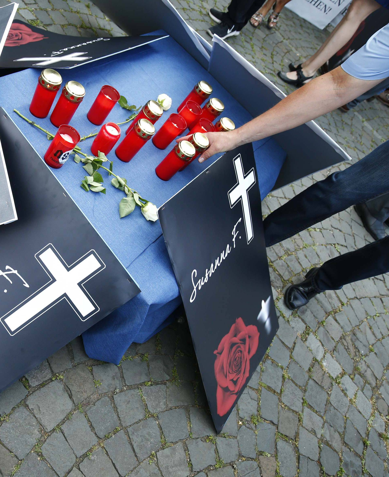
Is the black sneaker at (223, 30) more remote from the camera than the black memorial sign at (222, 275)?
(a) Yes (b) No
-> a
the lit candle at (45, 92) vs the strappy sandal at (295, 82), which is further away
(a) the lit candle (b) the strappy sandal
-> b
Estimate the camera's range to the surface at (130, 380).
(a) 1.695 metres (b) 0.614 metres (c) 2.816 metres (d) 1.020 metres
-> a
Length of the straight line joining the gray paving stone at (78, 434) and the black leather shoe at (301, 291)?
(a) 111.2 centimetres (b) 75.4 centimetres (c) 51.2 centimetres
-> a
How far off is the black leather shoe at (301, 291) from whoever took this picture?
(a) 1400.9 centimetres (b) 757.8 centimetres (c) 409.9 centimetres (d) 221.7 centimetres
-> d
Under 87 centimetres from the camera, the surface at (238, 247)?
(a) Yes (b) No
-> b
